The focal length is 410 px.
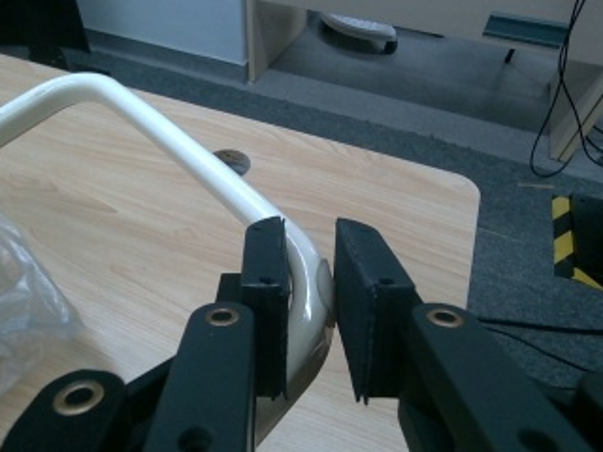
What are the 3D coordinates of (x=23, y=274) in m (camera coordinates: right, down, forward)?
(-0.172, 0.030, 0.240)

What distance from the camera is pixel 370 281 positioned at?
0.077m

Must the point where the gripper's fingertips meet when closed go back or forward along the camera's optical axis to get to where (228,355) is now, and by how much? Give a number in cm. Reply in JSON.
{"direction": "back", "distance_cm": 5.3}

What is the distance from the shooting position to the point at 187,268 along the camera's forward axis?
0.335 metres

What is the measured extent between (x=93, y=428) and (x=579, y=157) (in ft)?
5.604

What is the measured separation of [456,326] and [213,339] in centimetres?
3.9

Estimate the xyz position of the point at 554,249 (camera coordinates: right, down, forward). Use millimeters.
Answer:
(691, 65, 1166)

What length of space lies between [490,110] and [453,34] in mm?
430

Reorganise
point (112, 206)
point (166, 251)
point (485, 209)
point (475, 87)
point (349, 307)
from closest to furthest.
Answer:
1. point (349, 307)
2. point (166, 251)
3. point (112, 206)
4. point (485, 209)
5. point (475, 87)

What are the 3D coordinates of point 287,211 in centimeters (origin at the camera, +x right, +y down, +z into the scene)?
(-1.4, -1.3, 38.5)

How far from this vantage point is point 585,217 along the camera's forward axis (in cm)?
121.7

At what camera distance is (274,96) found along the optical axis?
158.8 centimetres

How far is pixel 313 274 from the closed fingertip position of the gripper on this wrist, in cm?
1.1

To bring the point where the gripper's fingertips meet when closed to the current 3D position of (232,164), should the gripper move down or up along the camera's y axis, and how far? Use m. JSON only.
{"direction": "up", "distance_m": 0.071}

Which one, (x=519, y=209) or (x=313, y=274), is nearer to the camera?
(x=313, y=274)

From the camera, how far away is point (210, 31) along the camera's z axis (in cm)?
154.8

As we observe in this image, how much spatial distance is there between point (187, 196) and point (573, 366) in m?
0.968

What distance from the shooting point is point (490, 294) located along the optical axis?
3.472 ft

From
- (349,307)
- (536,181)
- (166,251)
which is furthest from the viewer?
(536,181)

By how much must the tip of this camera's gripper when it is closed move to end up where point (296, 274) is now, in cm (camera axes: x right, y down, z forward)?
(-0.2, 0.6, -0.8)

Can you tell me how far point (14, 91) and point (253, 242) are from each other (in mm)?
564

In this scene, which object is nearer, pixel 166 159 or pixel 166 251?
pixel 166 251

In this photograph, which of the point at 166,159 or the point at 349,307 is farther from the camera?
the point at 166,159

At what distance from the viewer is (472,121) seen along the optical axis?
1.547 m

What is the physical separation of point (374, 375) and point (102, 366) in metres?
0.258

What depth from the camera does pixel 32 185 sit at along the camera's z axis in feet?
1.268

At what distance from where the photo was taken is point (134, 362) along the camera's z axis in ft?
0.913
